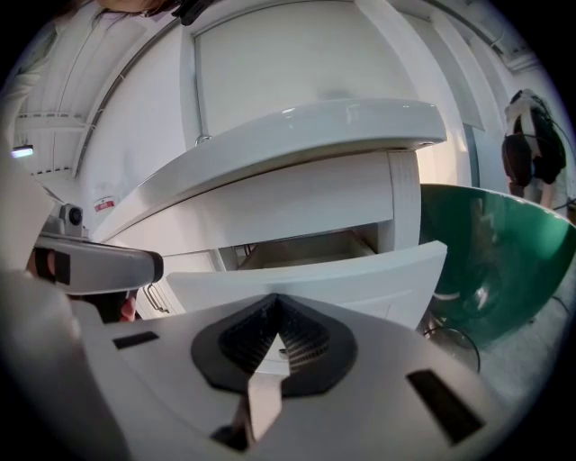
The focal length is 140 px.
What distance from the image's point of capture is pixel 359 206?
156mm

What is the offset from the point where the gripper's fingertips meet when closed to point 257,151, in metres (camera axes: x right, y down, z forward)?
(-0.020, -0.128, 0.013)

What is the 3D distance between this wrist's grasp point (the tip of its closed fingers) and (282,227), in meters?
0.088

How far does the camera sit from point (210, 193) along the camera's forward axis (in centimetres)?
16.8

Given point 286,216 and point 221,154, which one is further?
point 286,216

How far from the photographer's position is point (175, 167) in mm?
136

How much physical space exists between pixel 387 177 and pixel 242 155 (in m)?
0.172

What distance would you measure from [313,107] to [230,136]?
0.280ft

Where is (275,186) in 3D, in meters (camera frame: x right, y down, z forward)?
(-0.012, -0.051, 0.159)

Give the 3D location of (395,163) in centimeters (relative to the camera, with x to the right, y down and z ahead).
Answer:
(13.7, -8.2, 13.2)

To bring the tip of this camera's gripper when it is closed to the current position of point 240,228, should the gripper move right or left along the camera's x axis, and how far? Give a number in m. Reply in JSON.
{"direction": "left", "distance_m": 0.054}

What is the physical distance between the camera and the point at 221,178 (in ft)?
0.467

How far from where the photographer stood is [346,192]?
15.3cm

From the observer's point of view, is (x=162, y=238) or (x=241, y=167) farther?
(x=162, y=238)

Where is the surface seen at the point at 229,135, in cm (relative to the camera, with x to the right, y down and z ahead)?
(-5.7, -9.6, 11.7)

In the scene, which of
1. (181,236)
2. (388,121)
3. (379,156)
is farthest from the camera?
(181,236)

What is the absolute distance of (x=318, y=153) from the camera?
5.01 inches

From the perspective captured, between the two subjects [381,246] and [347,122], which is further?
[381,246]

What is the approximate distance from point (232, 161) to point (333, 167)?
0.366 feet

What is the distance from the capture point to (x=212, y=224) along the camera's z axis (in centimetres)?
18.4

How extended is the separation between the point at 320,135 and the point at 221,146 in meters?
0.100

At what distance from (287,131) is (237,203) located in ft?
0.346

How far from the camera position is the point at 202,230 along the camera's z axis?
0.189 m

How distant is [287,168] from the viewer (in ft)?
0.493

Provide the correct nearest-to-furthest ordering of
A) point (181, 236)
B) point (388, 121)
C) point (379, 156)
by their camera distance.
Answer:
point (388, 121) → point (379, 156) → point (181, 236)

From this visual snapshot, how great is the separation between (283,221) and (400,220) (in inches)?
6.34
